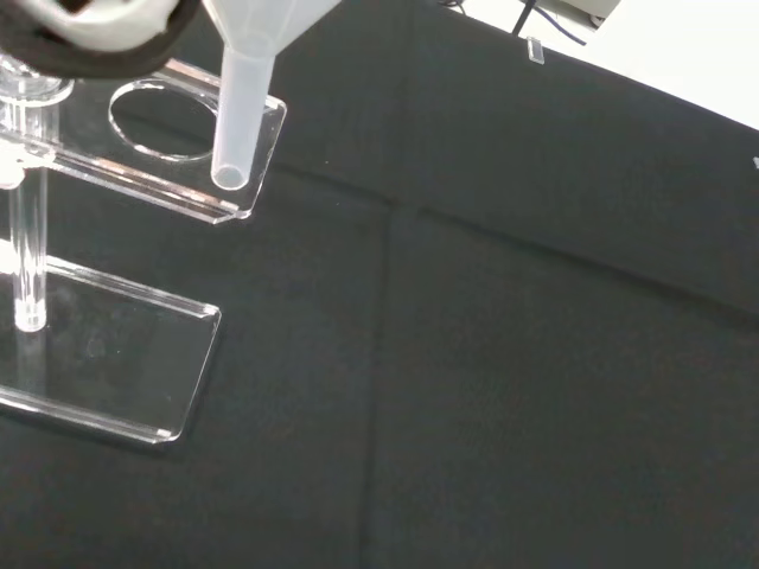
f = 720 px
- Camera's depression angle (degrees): 46°
